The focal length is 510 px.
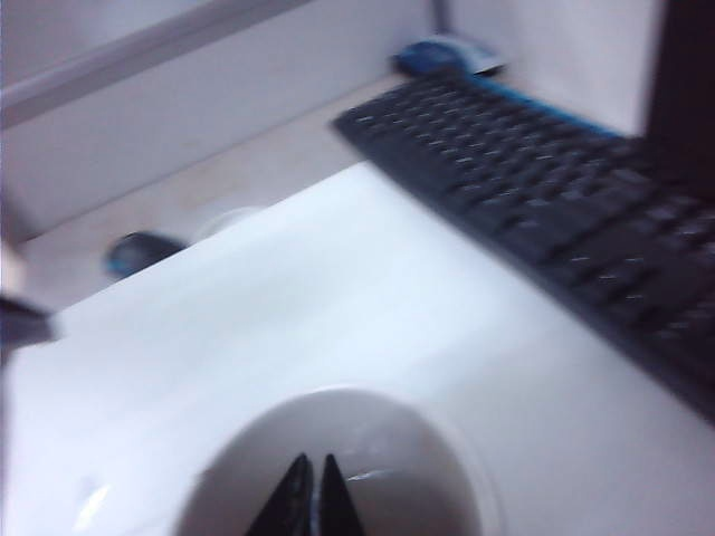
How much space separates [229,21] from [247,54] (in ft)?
0.126

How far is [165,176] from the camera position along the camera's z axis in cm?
63.0

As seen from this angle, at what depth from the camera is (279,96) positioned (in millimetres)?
641

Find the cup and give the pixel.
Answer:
(213, 470)

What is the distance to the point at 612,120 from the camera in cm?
49.5

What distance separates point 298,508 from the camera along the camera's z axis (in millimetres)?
81

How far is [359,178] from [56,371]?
286mm

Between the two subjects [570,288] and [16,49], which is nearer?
[570,288]

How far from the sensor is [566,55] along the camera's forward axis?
0.516 metres

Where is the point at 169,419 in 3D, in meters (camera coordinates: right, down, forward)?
(-0.122, 0.096, 0.319)

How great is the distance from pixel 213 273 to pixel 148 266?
10.3cm

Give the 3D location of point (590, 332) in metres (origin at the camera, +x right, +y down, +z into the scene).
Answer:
(0.129, 0.037, 0.290)

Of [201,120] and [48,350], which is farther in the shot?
[201,120]

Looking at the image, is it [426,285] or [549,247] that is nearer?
[549,247]

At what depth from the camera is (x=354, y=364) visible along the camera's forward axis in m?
0.315

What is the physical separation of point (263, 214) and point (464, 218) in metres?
0.190

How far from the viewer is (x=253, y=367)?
0.333 m

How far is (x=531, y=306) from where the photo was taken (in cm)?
31.3
